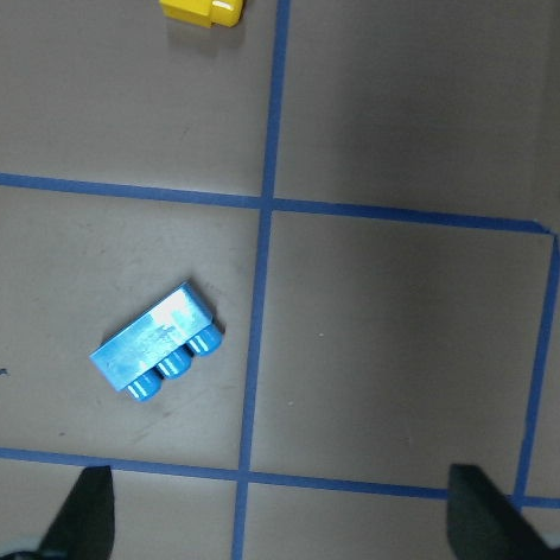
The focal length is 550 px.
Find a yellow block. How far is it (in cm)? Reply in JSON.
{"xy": [205, 8], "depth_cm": 40.0}
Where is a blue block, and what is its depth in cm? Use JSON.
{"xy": [156, 347], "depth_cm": 43.3}
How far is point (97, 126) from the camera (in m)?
0.442
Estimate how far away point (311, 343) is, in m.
0.462
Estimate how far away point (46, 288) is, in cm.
46.1
